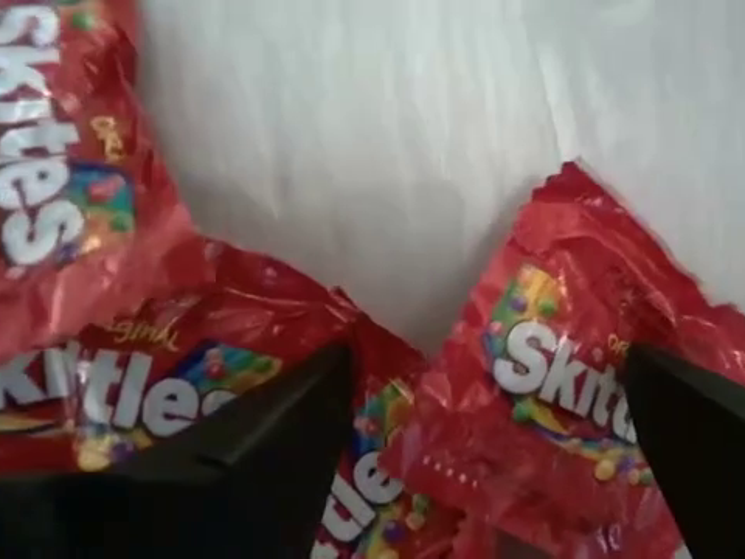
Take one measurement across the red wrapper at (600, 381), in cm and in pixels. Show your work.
Actual size: about 6.4 cm
Opposite edges: (488, 521), (687, 275)
Apparent size = sqrt((687 - 488)^2 + (521 - 275)^2) = 316 px
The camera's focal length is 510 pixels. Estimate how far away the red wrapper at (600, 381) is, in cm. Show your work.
Distance = focal length * actual size / apparent size = 510 * 6.4 / 316 = 10.3 cm
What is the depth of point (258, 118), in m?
0.112
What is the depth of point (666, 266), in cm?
10.3
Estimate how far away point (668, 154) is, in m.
0.123
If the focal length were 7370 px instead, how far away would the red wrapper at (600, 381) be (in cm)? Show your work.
Distance = focal length * actual size / apparent size = 7370 * 6.4 / 316 = 149.3 cm
